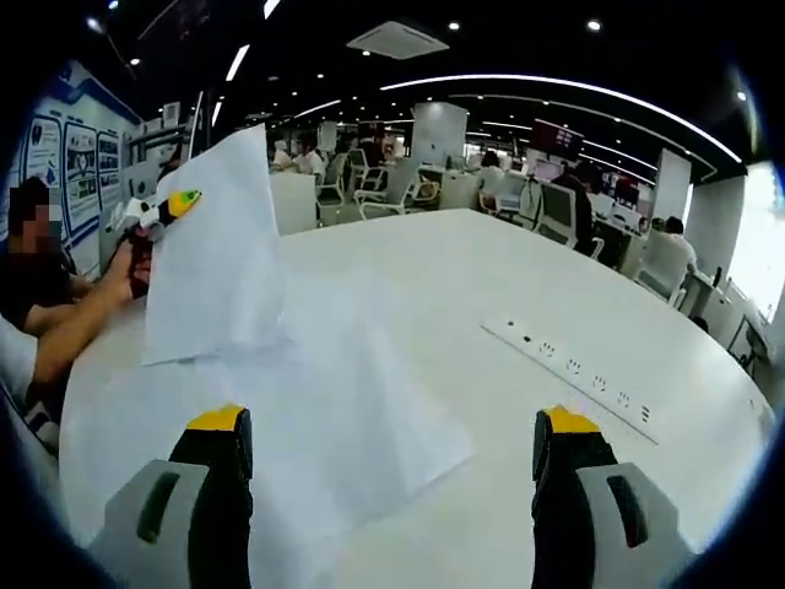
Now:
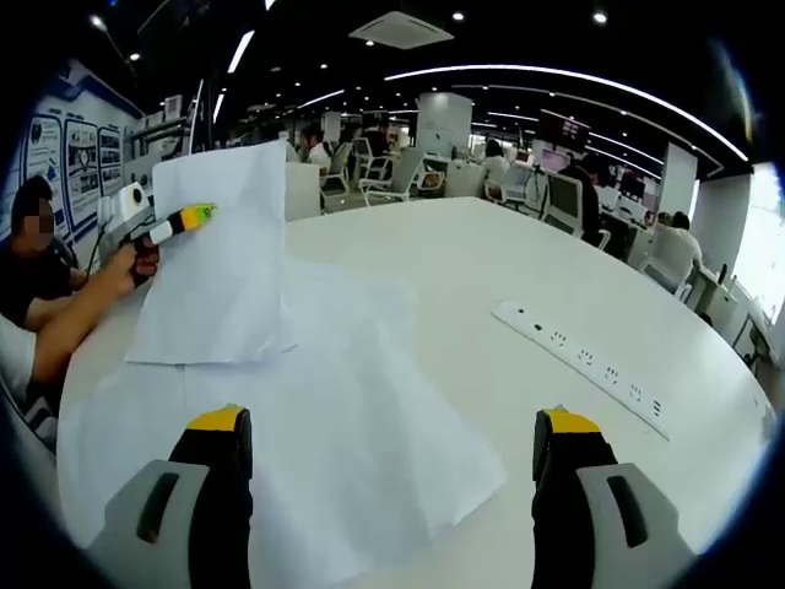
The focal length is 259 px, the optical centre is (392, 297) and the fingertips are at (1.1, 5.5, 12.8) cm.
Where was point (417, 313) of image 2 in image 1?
[410, 325]
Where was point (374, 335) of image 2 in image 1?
[364, 336]
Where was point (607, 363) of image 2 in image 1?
[595, 372]
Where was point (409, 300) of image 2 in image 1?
[399, 308]
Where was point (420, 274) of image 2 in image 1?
[414, 287]
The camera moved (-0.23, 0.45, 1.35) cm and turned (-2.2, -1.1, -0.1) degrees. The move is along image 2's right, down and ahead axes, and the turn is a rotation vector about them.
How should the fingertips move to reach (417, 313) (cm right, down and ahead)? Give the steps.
Match in image 1: (410, 325)
Lens distortion: small
With the camera's turn undone = (410, 325) rotated by (2.2, 1.1, 0.1) degrees = (415, 315)
Parallax in x = 415 - 417 = -2 px, too small to triangulate
Depth by eye ≈ 28.8 cm
Right of the camera = (x - centre x) · depth / focal length = (417 - 392) · 28.8 / 259 = 2.8 cm
Down from the camera = (y - centre y) · depth / focal length = (313 - 297) · 28.8 / 259 = 1.8 cm
From the fingertips = (right, down, depth) - fingertips = (2.8, 1.8, 28.8) - (1.1, 5.5, 12.8) = (1.7, -3.7, 16.0) cm
Would closing now pinch that exact spot? no
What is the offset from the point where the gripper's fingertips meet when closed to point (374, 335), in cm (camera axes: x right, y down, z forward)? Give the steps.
Match in image 1: (364, 336)
Lens distortion: small
With the camera's turn undone = (364, 336) rotated by (2.2, 1.1, 0.1) degrees = (369, 326)
Parallax in y = 326 - 335 = -9 px, too small to triangulate
Depth by eye ≈ 25.4 cm
Right of the camera = (x - centre x) · depth / focal length = (374 - 392) · 25.4 / 259 = -1.8 cm
Down from the camera = (y - centre y) · depth / focal length = (335 - 297) · 25.4 / 259 = 3.7 cm
From the fingertips = (right, down, depth) - fingertips = (-1.8, 3.7, 25.4) - (1.1, 5.5, 12.8) = (-2.9, -1.8, 12.6) cm
Would closing now pinch that exact spot? no
